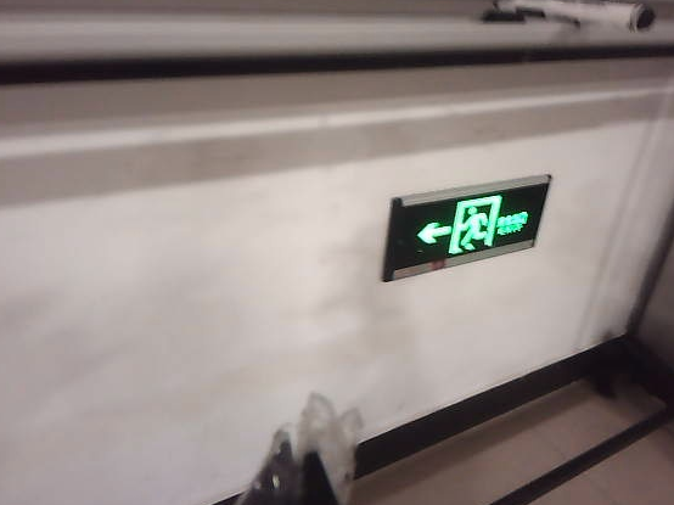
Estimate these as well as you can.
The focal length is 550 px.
- Pick the farther one: the spot at pixel column 653, row 454 or the spot at pixel column 214, row 316.
a. the spot at pixel column 214, row 316 b. the spot at pixel column 653, row 454
- b.
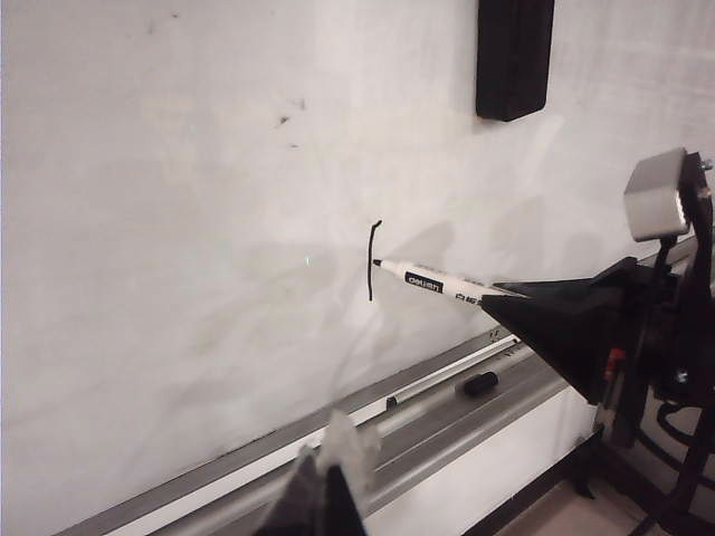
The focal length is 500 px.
- Pick the farther one: the spot at pixel column 201, row 85 or the spot at pixel column 15, row 40.
a. the spot at pixel column 201, row 85 b. the spot at pixel column 15, row 40
- a.
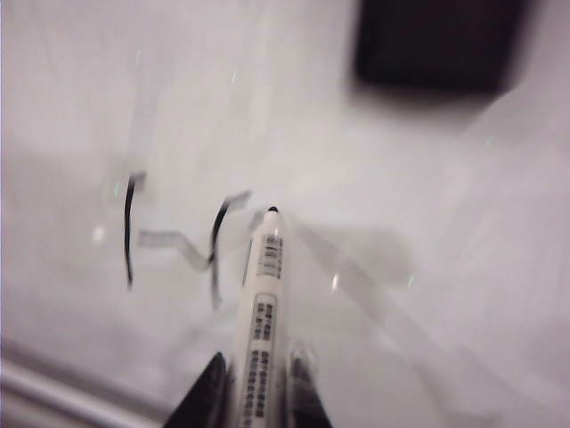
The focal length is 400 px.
- Pick the farther one: the spot at pixel column 96, row 183 or the spot at pixel column 7, row 308.
a. the spot at pixel column 96, row 183 b. the spot at pixel column 7, row 308
- b.
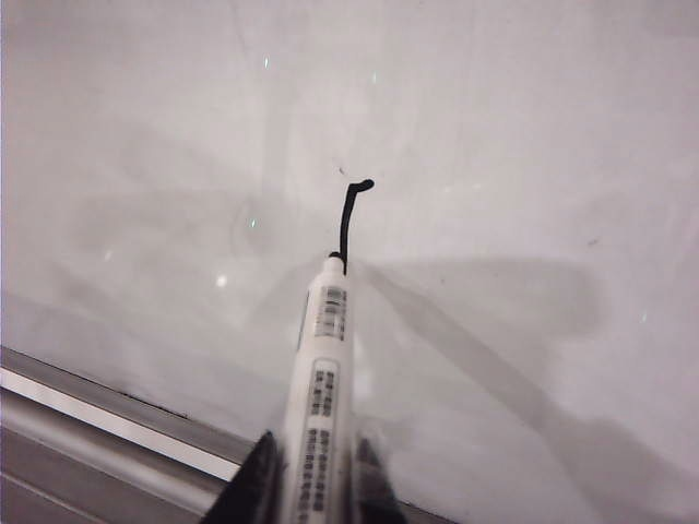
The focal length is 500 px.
- Pick the farther one: the spot at pixel column 405, row 228 or the spot at pixel column 188, row 199.
a. the spot at pixel column 405, row 228 b. the spot at pixel column 188, row 199
- b.
